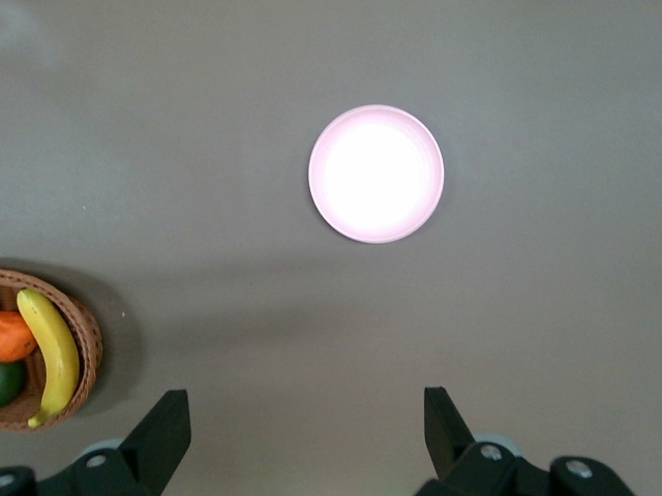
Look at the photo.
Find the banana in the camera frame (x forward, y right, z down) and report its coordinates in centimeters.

(58.5, -42.6, 10.5)

